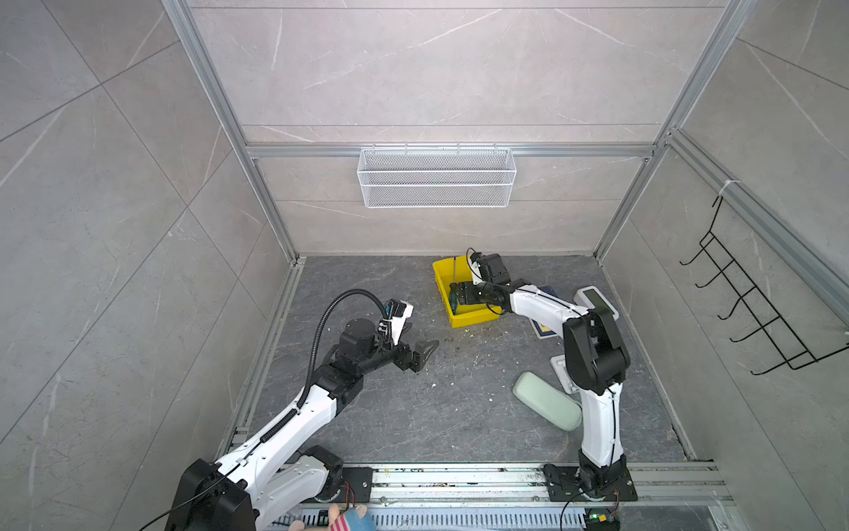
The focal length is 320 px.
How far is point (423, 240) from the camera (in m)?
1.225
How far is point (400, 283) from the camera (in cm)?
114.9
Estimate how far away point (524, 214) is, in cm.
113.8
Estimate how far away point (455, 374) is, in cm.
93.0
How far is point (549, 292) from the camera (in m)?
1.110
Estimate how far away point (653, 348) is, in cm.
100.2
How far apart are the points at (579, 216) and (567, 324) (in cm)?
72.4
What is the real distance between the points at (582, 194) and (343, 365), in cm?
93.1
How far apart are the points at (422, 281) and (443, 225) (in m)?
0.221
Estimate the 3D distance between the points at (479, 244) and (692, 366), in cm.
73.6
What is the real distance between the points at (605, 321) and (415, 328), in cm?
58.6
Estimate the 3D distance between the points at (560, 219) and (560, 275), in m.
0.203
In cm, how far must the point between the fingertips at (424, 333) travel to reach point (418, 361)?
10.4
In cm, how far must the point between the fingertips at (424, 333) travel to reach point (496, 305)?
18.6
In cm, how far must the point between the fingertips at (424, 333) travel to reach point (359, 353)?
20.1
